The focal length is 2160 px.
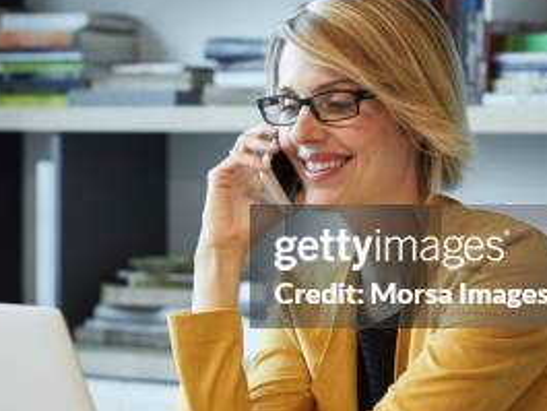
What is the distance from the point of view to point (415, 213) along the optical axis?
8.29 ft

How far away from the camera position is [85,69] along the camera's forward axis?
433cm

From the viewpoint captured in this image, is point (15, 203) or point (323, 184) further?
point (15, 203)

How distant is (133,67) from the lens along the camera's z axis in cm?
426

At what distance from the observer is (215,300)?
2509 mm

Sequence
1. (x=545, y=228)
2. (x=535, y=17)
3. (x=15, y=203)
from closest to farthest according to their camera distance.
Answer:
1. (x=545, y=228)
2. (x=535, y=17)
3. (x=15, y=203)

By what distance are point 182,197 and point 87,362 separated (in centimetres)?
49

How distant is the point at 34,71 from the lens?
4.40m

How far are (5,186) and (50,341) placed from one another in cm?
266

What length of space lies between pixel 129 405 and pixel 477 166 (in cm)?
80

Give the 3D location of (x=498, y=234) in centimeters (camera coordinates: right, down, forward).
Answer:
(24, 3, 237)

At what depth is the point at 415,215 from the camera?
99.4 inches

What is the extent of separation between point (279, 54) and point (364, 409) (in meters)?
0.43

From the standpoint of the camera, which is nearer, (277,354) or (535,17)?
(277,354)

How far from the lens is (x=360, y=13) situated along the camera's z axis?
2.48 metres

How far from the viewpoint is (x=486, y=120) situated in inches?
147

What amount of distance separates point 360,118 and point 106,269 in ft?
6.53

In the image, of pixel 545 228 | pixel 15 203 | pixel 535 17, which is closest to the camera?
pixel 545 228

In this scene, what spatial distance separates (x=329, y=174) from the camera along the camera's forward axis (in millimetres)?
2547

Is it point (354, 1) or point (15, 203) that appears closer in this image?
point (354, 1)

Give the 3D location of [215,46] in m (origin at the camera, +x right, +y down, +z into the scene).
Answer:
(-0.11, -0.31, 4.16)

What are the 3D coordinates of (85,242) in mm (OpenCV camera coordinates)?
(-382, 76, 4381)

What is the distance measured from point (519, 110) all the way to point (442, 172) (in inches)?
47.2
